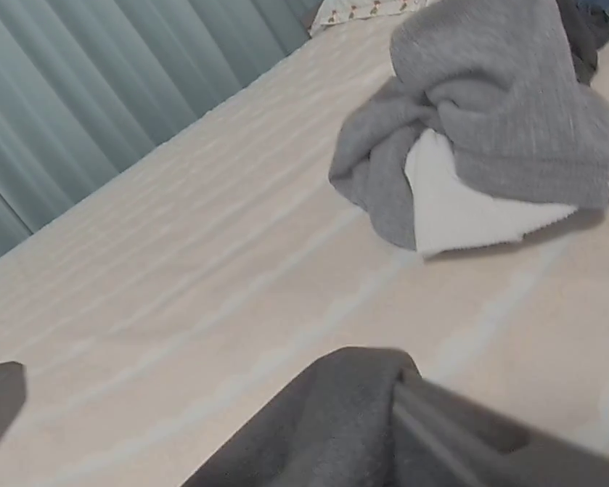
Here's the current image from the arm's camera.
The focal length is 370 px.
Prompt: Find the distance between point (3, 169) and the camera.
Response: 1.039 m from the camera.

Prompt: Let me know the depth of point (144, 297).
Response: Its depth is about 0.371 m.

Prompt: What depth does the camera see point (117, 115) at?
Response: About 1.149 m.

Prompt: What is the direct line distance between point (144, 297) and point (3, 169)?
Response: Estimated: 1.161 m.

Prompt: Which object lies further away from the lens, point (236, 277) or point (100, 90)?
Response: It would be point (100, 90).

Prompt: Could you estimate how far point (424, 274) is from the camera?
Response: It's about 0.245 m away.

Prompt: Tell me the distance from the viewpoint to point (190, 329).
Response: The depth is 0.301 m.

